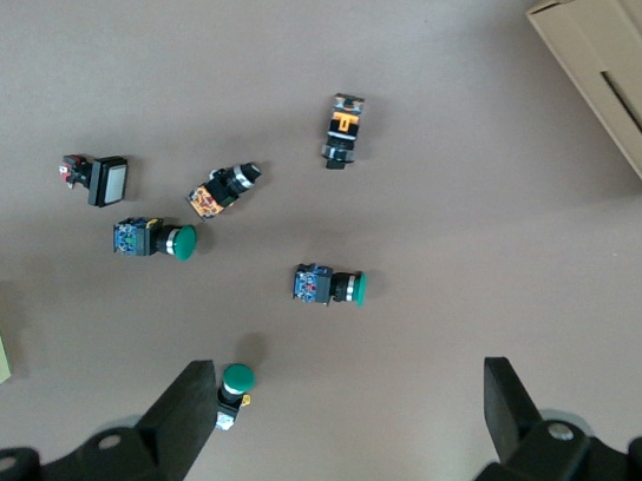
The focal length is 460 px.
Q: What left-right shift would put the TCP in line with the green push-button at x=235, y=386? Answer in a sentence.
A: Measured sideways from the fingers, the position of the green push-button at x=235, y=386 is 15.6 cm left.
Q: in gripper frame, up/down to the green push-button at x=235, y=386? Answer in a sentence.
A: Measured in the wrist cam image, the green push-button at x=235, y=386's vertical distance from the end effector's aim line is 20.0 cm down.
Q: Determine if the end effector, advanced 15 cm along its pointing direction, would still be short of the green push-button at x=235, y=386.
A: yes
